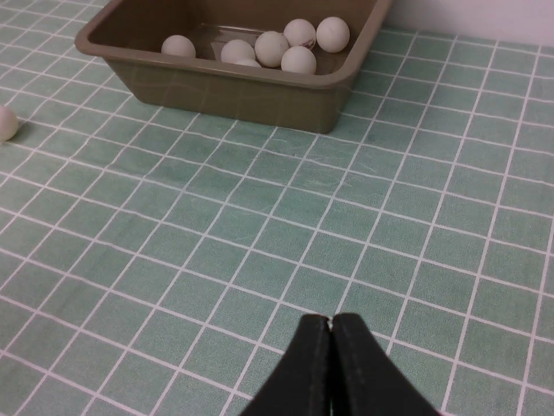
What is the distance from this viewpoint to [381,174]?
0.51 meters

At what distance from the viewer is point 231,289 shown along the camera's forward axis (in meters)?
0.45

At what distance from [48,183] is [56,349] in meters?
0.20

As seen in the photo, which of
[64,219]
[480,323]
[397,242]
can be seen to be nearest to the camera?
[480,323]

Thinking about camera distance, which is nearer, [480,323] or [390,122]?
[480,323]

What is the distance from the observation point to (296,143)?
558mm

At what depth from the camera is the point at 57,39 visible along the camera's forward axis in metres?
0.77

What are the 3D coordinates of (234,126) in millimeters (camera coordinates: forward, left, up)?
(590, 47, 90)

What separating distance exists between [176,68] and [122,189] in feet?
0.45

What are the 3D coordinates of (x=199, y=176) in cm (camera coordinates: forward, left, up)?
(54.9, 7.9, 3.2)

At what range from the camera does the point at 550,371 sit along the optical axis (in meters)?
0.36

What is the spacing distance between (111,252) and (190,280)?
8.9cm

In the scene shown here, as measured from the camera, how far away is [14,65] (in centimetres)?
74.3

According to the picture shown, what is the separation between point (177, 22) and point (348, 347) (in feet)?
2.20

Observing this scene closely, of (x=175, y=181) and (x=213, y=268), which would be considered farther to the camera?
(x=175, y=181)

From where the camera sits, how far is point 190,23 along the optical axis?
714 mm

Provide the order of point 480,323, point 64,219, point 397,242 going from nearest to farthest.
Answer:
point 480,323 → point 397,242 → point 64,219

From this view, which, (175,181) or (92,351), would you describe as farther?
(175,181)

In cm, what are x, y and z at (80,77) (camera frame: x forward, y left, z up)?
(70.0, 25.2, 16.7)

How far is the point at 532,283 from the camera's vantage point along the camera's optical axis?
16.16 inches

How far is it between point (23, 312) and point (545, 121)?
0.53m

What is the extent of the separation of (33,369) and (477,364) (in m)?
0.35

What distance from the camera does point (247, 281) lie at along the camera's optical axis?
45.5 cm
